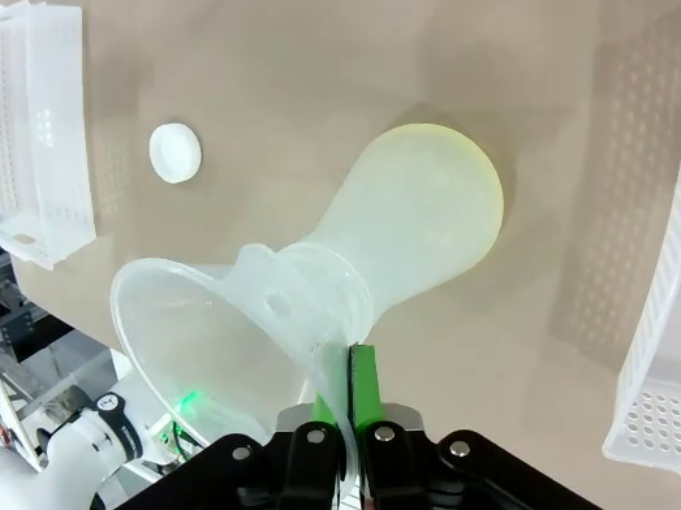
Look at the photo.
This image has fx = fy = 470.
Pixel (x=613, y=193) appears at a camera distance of 259 millimetres.
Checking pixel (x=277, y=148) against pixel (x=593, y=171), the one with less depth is pixel (x=593, y=171).
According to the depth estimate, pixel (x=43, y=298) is 639 millimetres from the camera.
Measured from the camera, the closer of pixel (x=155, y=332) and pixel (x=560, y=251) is pixel (x=155, y=332).
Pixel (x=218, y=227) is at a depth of 409 millimetres.
